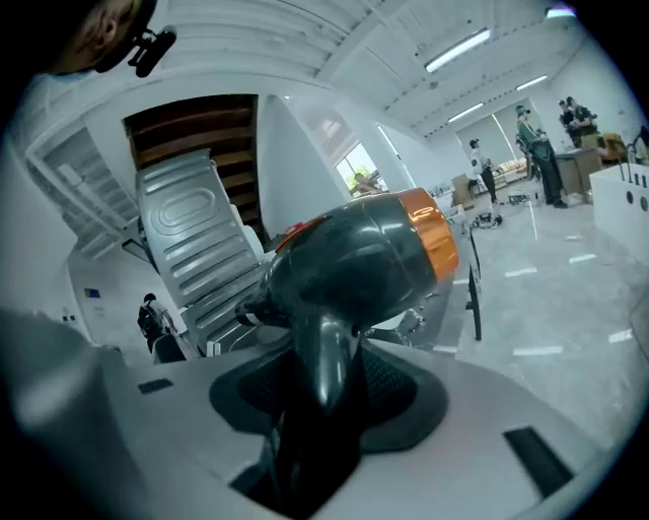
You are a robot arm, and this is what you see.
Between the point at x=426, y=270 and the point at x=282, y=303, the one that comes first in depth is the point at x=426, y=270.
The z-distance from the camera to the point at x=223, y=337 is 0.596 m.
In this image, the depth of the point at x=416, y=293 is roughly 0.074 m.
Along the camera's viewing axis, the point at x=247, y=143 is 1.359 m out.
